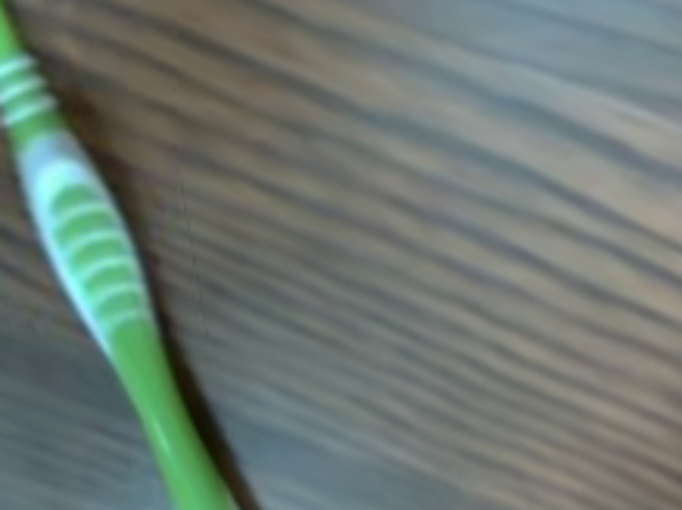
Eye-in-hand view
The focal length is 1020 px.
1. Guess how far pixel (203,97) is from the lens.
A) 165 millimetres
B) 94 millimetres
A)
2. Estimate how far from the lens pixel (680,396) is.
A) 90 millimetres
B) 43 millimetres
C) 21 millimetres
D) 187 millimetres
D)
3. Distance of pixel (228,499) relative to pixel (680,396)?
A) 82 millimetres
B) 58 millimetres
A)
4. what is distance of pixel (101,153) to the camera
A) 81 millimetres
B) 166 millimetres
B)
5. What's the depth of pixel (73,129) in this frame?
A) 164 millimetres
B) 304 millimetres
A)
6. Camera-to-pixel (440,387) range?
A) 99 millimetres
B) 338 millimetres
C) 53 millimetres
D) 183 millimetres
D)
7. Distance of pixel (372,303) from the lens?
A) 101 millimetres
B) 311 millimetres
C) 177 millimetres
C)
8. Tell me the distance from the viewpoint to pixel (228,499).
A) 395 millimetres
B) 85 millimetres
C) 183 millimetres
C)
